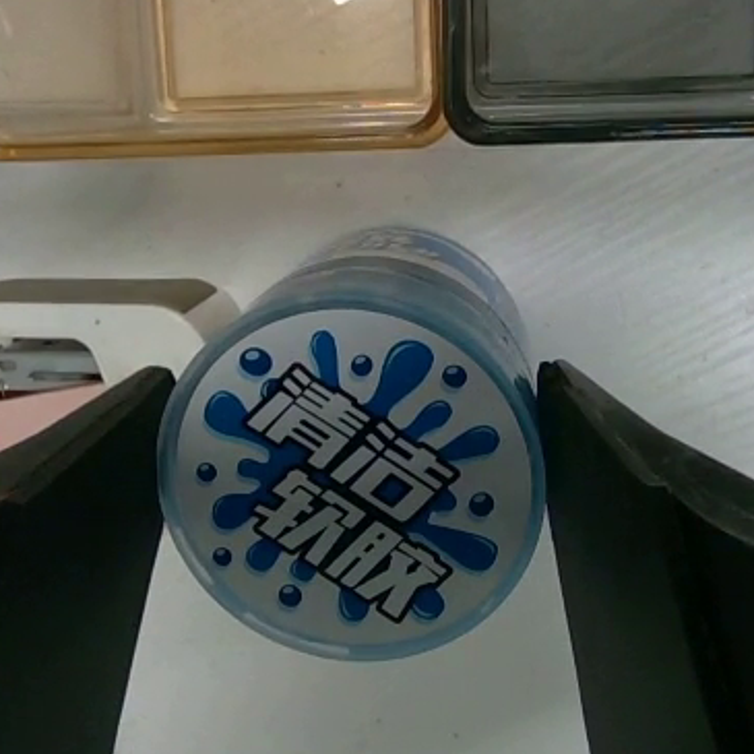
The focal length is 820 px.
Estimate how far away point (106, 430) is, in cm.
10.9
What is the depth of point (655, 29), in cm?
17.9
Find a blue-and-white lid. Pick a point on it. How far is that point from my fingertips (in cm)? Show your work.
Where the fingertips would meet: pixel (357, 382), depth ≈ 14.9 cm
Blue-and-white lid: pixel (352, 461), depth ≈ 12.4 cm
Ahead = object depth − fingertip depth = 12.4 − 14.9 = -2.5 cm
Right of the fingertips ≈ 0.0 cm
Down from the fingertips ≈ 0.9 cm
Total distance = √(ahead² + right² + down²) = √((-2.5)² + 0.0² + 0.9²) = 2.7 cm
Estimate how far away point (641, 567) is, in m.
0.086
